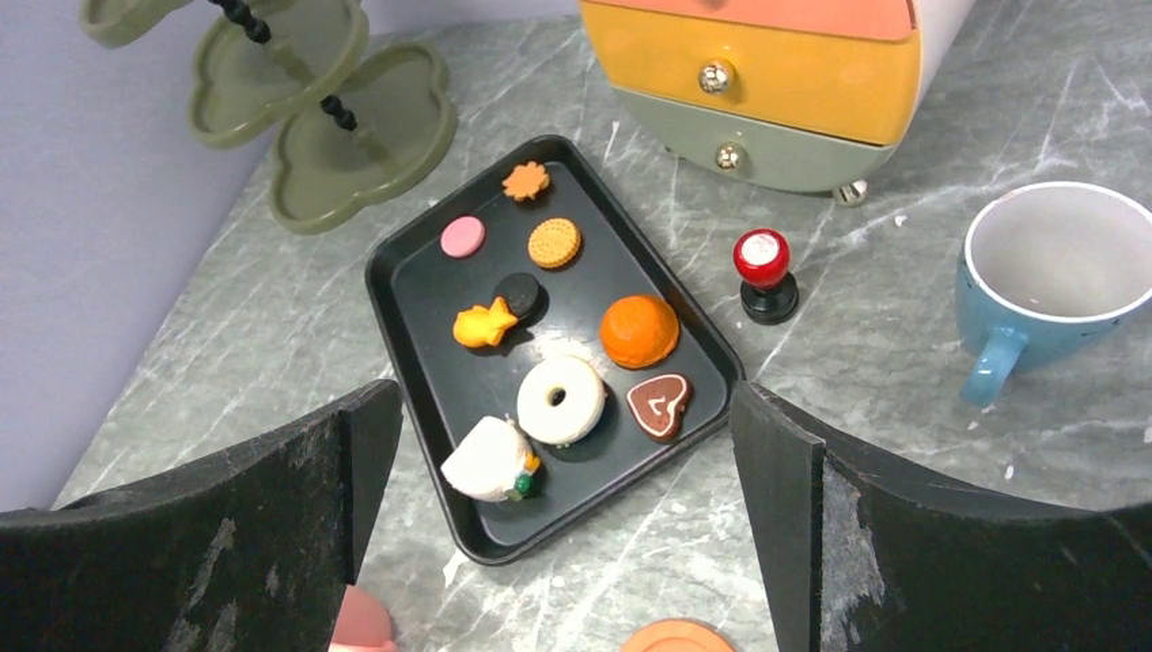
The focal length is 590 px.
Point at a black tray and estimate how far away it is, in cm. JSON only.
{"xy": [458, 381], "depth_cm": 51.0}
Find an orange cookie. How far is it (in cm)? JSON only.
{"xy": [553, 241], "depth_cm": 52.5}
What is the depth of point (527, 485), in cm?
42.4
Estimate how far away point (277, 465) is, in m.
0.092
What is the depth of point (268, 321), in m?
0.633
